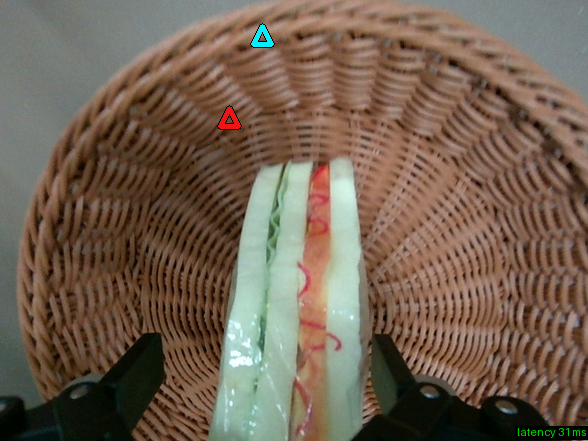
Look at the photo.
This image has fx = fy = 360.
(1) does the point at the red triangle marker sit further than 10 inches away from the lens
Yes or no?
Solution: No.
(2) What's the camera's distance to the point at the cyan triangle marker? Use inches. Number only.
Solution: 5.5
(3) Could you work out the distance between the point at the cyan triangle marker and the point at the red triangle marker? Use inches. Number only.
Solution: 2.0
